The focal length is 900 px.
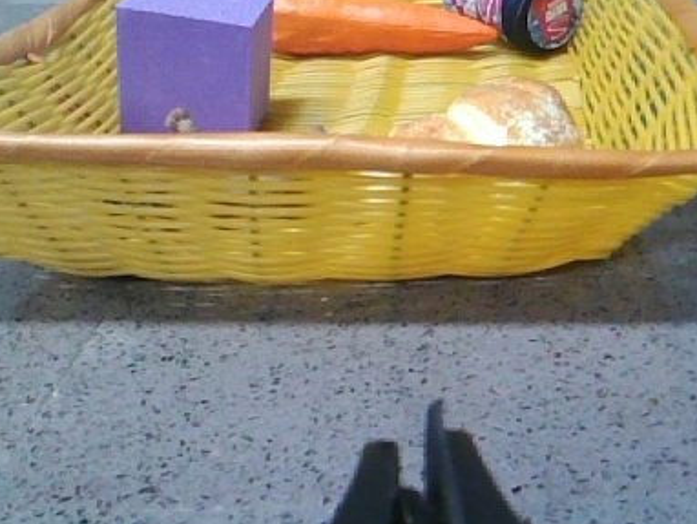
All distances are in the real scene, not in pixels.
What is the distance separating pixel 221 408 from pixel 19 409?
0.191ft

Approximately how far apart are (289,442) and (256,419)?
15mm

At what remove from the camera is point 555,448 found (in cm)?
23.4

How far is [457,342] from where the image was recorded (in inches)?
11.05

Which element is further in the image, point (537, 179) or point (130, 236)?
point (130, 236)

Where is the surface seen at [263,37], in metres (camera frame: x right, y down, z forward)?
(-0.039, -0.104, 0.422)

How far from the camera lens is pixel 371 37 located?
523 millimetres

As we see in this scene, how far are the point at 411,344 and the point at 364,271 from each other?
3.3 centimetres

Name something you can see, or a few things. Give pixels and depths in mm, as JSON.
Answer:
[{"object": "orange carrot", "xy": [374, 20], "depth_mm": 518}, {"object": "bread roll", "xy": [508, 115], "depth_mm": 301}, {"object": "yellow basket", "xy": [301, 209], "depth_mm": 272}]

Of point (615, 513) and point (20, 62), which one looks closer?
point (615, 513)

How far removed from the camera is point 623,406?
248mm

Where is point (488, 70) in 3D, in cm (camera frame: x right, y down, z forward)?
(8.0, -10.9, 50.8)

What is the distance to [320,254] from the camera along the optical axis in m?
0.292

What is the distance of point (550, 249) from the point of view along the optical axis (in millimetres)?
290

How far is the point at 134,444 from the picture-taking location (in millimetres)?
248

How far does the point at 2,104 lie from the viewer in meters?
0.365

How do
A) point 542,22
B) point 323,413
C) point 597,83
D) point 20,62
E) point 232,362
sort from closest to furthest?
point 323,413 → point 232,362 → point 20,62 → point 597,83 → point 542,22

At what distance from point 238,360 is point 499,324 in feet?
0.275
